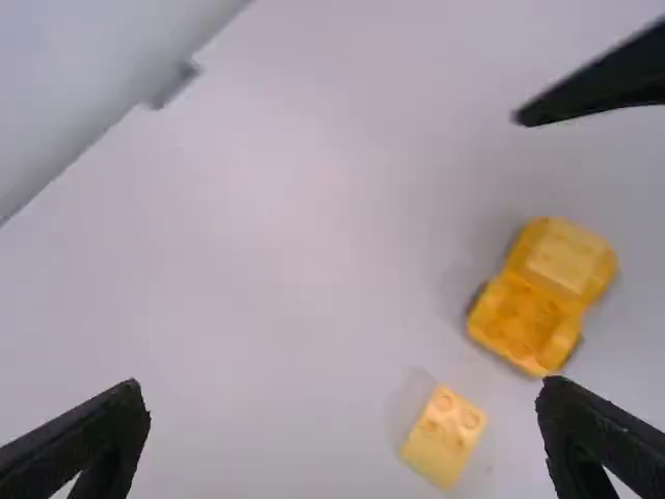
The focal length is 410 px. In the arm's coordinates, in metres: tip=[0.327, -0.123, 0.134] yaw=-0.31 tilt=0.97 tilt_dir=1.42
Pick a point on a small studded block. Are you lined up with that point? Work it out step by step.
Small studded block: at (446, 437)
Going straight down, the gripper lands at: (404, 441)
Gap right in the picture ≈ 0.024 m
Gap up in the picture ≈ 0.001 m
Picture right, in the arm's axes = (cos(yaw), sin(yaw)) = (cos(-0.31), sin(-0.31)) = (0.952, -0.305)
Picture up, in the arm's axes = (-sin(yaw), cos(yaw)) = (0.305, 0.952)
Move = gap right · picture right + gap up · picture up = 0.024 · (0.952, -0.305) + 0.001 · (0.305, 0.952) = (0.023, -0.006) m
Target = tip + move = (0.327, -0.123) + (0.023, -0.006) = (0.350, -0.129) m
Length of the move = √(0.023² + (-0.006)²) = 0.024 m
Lined up (within 0.02 m)? 0.024 ≥ 0.02, so no
